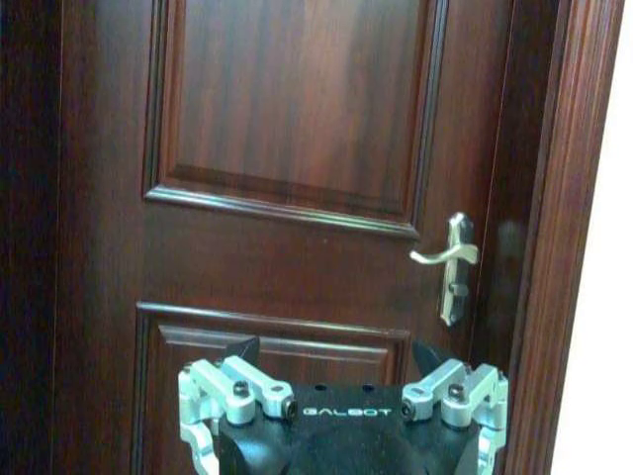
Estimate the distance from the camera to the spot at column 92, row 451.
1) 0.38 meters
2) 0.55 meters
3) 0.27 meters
2
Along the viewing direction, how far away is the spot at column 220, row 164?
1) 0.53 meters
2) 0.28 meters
1
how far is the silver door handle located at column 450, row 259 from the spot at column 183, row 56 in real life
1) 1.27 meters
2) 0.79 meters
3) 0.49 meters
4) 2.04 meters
3
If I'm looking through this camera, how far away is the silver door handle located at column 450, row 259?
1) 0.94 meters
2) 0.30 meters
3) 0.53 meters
3
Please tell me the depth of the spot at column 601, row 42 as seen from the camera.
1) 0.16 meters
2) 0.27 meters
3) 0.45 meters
3
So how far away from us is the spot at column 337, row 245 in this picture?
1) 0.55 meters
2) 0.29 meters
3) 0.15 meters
1
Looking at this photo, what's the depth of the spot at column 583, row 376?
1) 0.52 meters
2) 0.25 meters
1
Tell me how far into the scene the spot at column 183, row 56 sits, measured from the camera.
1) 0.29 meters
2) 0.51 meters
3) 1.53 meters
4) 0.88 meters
2
